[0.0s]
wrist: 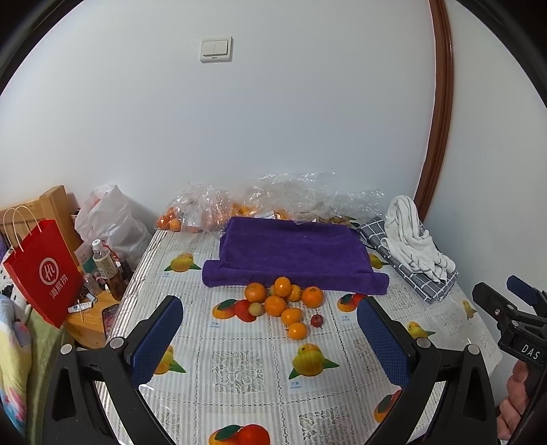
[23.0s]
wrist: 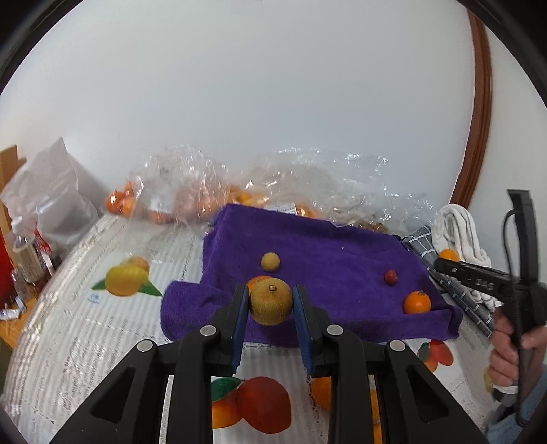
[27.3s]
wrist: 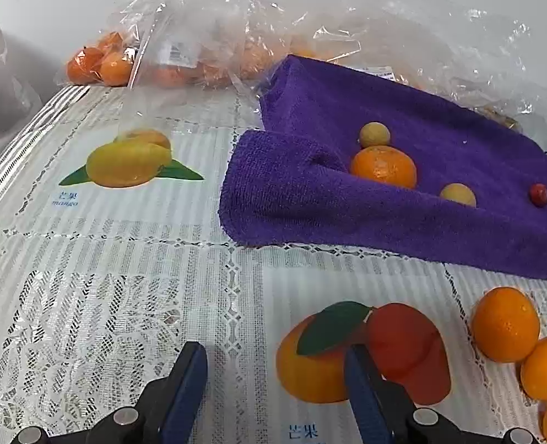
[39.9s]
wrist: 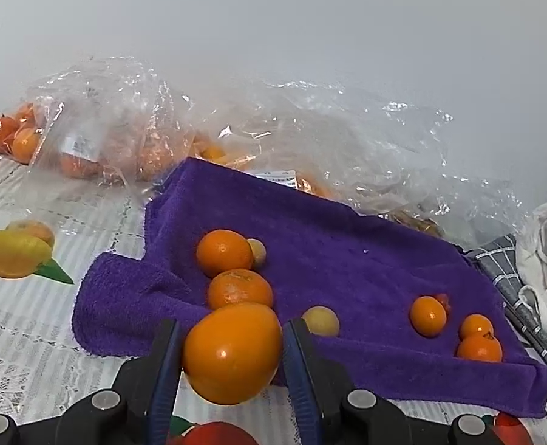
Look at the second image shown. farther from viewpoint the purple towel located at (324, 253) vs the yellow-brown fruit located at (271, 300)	The purple towel
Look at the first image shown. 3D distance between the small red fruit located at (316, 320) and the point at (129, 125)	73.1 cm
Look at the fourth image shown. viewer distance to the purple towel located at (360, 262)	36.8 cm
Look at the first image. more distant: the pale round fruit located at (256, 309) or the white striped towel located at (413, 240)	The white striped towel
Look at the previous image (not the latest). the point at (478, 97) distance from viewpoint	33.3 cm
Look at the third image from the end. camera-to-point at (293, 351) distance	17.7 cm
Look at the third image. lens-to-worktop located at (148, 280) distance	14.0 cm
